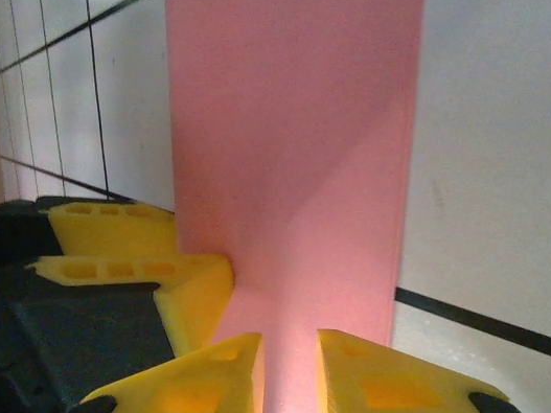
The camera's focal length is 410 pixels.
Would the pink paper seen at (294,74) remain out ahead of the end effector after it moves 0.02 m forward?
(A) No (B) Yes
B
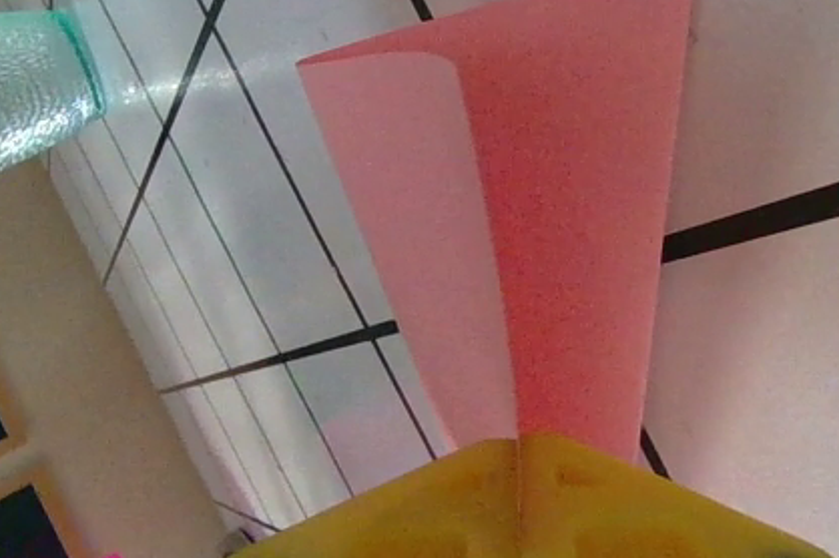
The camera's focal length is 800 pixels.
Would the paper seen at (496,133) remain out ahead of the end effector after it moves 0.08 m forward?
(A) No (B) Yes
A
